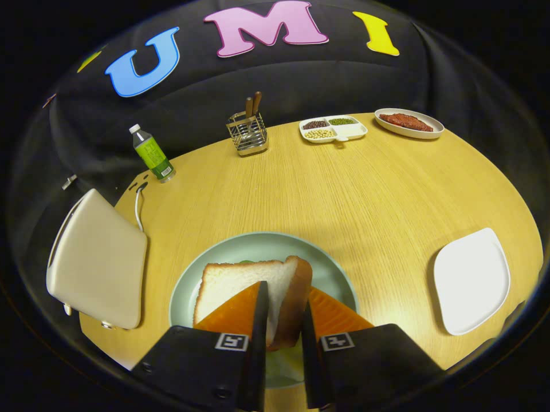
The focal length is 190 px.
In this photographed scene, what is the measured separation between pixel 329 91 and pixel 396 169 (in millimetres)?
427

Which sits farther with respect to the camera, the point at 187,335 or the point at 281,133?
the point at 281,133

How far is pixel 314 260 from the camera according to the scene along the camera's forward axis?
178 millimetres

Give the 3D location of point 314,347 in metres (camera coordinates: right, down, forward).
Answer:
(0.017, 0.076, 0.061)

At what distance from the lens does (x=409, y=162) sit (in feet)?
0.873

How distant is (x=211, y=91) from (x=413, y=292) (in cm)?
70.1

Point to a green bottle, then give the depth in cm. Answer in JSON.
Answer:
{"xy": [153, 153], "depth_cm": 41.5}

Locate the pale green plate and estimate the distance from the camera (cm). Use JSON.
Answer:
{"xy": [211, 257], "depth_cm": 19.9}

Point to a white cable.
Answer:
[138,206]

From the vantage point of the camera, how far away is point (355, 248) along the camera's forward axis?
190mm

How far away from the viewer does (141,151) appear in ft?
1.293

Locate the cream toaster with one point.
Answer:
[97,260]

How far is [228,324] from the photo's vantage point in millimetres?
81

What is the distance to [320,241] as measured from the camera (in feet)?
0.687

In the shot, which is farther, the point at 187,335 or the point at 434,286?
the point at 434,286

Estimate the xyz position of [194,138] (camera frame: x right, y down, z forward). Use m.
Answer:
(-0.287, -0.275, 0.585)

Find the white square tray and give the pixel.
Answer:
(472, 280)

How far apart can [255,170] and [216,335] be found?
338 mm

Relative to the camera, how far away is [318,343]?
0.062 metres

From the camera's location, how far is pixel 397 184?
0.239m

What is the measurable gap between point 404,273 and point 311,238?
0.387ft

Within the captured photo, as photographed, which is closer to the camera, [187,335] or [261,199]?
[187,335]
